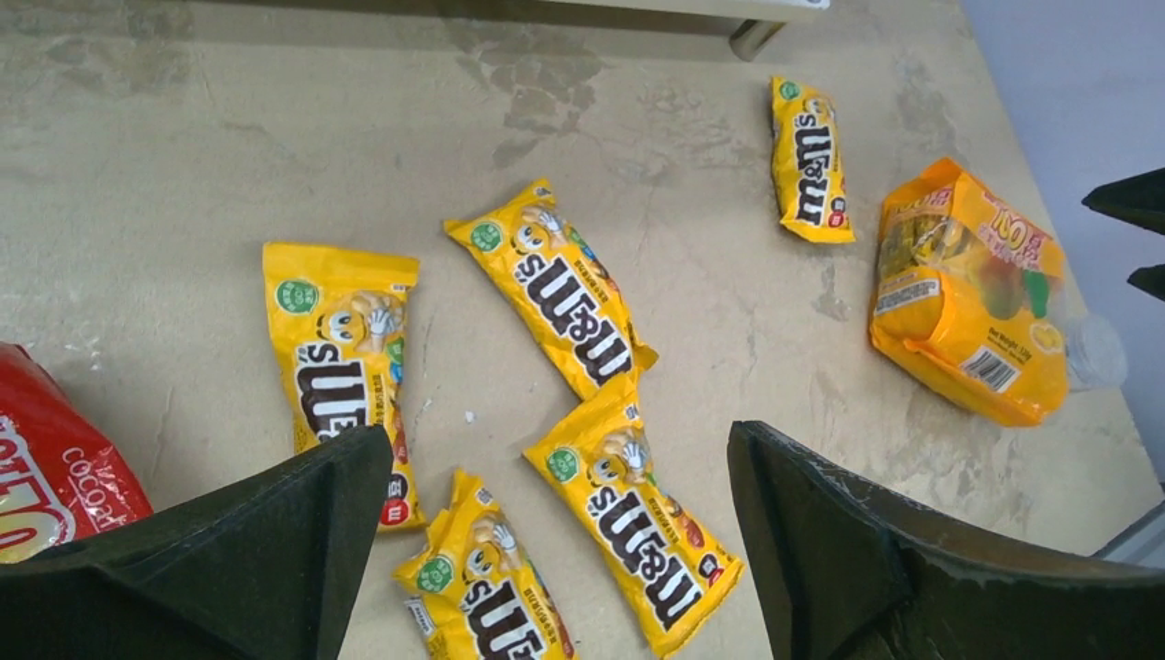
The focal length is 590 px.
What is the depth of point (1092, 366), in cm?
45.4
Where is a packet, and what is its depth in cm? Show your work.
Position in the image: (536, 257)
Edges: (498, 209), (610, 378)
Size in the image = sqrt((610 - 498)**2 + (378 - 209)**2) = 203 px
Physical size ~ 10.4 cm
Depth = focal length * physical size / size in the image = 590 * 10.4 / 203 = 30.2 cm
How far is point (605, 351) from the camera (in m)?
0.309
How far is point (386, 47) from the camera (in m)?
0.319
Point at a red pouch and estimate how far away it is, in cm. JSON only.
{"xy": [70, 491], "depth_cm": 17.7}
